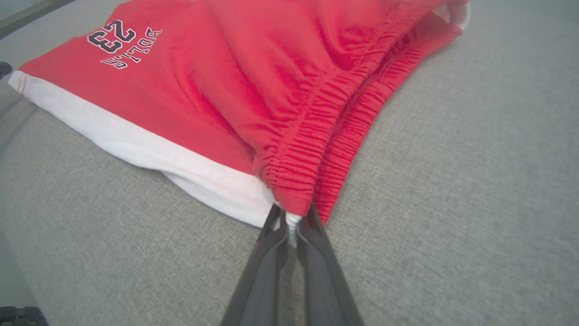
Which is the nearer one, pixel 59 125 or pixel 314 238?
pixel 314 238

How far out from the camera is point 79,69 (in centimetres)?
17.8

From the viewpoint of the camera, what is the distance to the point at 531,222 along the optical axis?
0.293ft

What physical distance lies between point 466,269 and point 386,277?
3.1cm

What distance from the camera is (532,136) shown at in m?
0.11

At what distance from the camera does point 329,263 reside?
63mm

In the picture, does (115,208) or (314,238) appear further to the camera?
(115,208)

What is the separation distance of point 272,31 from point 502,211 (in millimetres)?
165

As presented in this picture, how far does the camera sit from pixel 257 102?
0.420 ft

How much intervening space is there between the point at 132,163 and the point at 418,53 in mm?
192

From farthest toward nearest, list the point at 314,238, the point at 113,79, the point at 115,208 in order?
the point at 113,79 > the point at 115,208 > the point at 314,238

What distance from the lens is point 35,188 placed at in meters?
0.15

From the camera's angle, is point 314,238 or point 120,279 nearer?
point 314,238

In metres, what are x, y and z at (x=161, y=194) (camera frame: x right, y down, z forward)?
(-0.070, 0.018, 0.123)

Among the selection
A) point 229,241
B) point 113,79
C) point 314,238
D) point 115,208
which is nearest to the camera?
point 314,238

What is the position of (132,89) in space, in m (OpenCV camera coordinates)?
(-0.111, -0.052, 0.157)

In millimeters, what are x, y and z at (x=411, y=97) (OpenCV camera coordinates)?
(75, -39, 133)

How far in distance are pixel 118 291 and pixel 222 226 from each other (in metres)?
0.06

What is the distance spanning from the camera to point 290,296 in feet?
0.29

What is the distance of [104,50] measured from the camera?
188 millimetres

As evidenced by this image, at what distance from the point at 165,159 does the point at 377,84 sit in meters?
0.13

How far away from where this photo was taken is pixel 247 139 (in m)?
0.11
